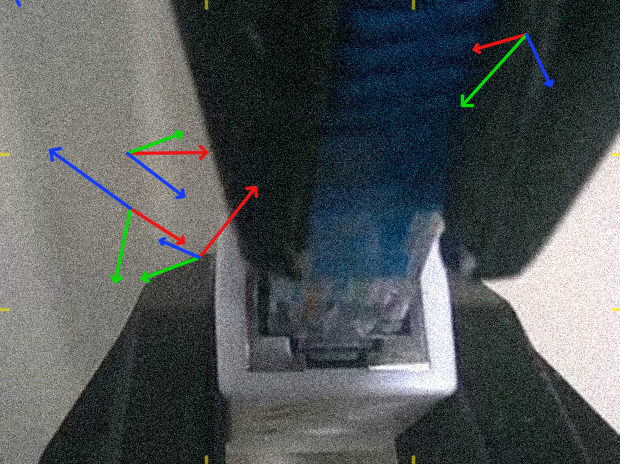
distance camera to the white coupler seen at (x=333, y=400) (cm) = 7.1
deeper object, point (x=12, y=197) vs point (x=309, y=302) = point (x=12, y=197)
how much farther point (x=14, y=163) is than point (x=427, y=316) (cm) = 3.3
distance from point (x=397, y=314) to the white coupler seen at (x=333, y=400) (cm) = 1.1
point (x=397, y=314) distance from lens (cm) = 6.6
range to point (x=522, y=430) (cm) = 6.5
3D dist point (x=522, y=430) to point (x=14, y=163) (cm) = 7.3
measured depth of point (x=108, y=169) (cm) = 10.5
